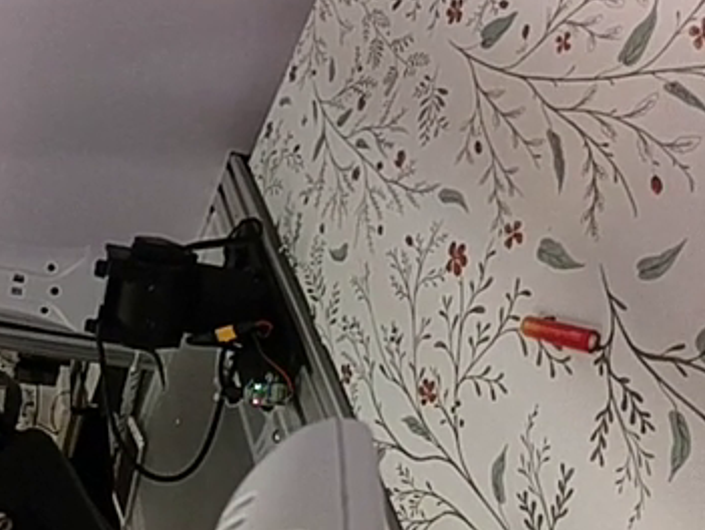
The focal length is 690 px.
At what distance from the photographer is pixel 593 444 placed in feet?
0.921

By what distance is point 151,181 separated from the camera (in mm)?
744

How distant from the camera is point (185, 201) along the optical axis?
0.776 metres

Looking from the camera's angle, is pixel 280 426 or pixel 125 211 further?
pixel 125 211

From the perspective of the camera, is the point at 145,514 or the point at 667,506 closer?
the point at 667,506

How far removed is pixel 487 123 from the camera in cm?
38.2

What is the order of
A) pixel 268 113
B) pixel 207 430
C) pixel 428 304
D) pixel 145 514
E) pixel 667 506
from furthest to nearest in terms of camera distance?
pixel 145 514 → pixel 268 113 → pixel 207 430 → pixel 428 304 → pixel 667 506

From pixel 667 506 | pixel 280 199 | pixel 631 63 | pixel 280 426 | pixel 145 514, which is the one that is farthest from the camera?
pixel 145 514

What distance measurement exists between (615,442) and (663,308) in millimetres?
59

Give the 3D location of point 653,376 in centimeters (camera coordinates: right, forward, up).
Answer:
(12.4, 26.1, -4.5)

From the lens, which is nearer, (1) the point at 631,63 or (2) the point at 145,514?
(1) the point at 631,63

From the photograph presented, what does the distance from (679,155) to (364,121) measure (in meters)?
0.280

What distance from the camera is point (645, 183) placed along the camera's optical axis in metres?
0.280

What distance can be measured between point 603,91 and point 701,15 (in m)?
0.063

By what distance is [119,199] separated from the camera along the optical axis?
74.4cm

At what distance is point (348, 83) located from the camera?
0.538m

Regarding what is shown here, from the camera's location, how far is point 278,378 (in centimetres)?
53.6

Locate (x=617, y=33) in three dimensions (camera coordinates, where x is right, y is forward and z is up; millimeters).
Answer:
(130, 302, 110)

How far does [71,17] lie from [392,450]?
0.504 meters

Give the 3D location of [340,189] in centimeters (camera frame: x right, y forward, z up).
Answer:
(-0.9, 51.9, 5.7)

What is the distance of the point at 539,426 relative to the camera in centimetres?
31.0

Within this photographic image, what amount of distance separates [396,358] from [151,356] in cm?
54.0

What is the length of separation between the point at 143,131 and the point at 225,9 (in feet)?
0.525
